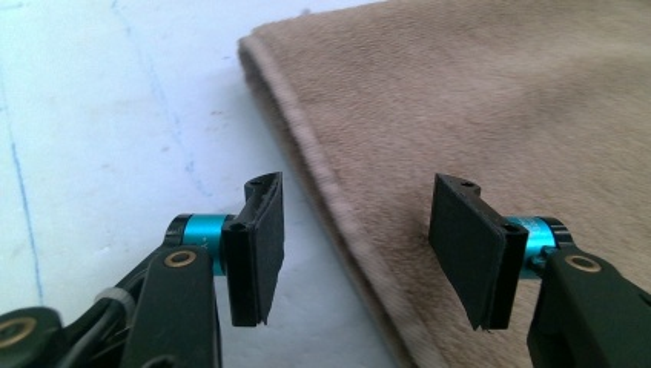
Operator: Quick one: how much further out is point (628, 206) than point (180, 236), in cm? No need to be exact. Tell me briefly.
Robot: 5 cm.
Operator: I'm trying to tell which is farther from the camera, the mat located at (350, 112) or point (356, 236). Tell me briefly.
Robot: The mat located at (350, 112) is farther.
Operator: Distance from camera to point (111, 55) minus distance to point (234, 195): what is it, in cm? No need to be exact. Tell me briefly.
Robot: 3 cm.
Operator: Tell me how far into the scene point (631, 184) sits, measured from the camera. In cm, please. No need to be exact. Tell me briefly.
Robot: It's 14 cm away.
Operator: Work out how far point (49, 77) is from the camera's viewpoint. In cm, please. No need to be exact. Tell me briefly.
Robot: It's 14 cm away.
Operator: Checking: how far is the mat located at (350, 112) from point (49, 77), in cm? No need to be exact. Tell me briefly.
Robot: It comes to 13 cm.
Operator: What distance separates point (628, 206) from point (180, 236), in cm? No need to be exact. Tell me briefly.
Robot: Just about 16 cm.
